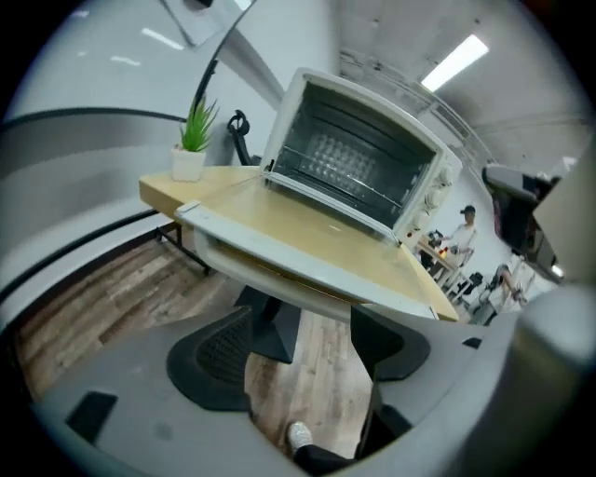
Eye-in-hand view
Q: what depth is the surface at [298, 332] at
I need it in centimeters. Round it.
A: The depth is 72 cm.
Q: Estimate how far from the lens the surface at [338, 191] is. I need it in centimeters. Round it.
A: 46 cm from the camera.
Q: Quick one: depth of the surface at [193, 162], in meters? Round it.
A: Close to 0.16 m.
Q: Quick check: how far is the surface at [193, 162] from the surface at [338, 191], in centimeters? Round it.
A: My estimate is 42 cm.
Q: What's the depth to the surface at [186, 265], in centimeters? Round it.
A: That's 75 cm.
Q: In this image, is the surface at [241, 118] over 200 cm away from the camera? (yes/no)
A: No.
